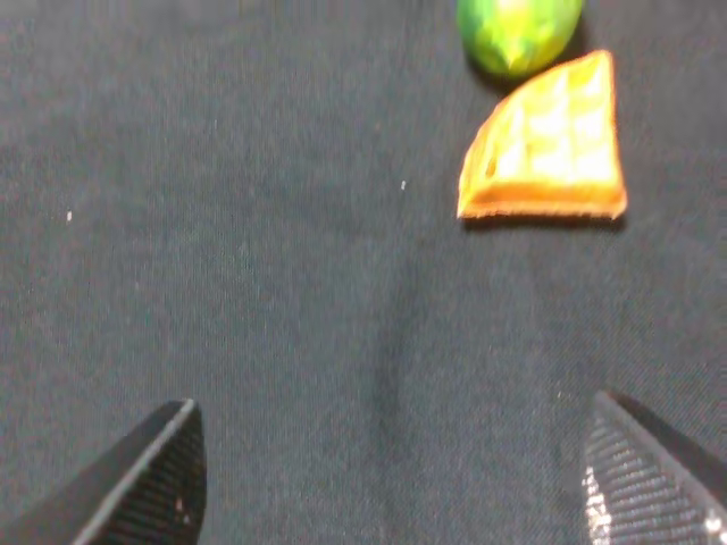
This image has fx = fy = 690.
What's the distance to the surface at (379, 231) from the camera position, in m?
0.37
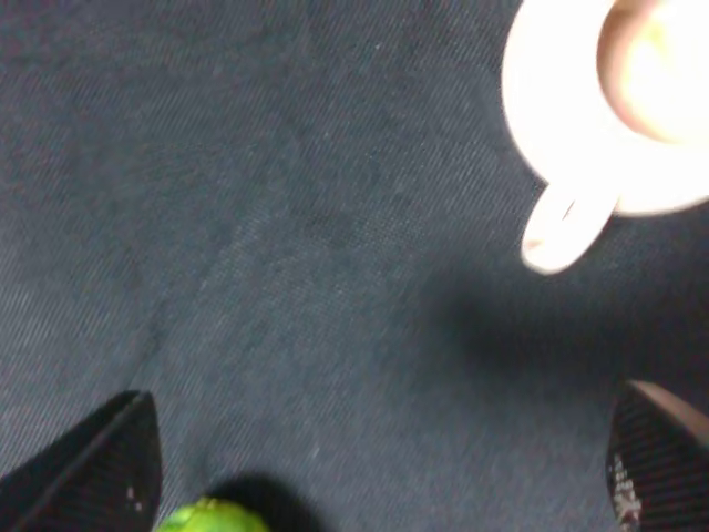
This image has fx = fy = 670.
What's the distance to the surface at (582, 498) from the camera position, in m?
0.26
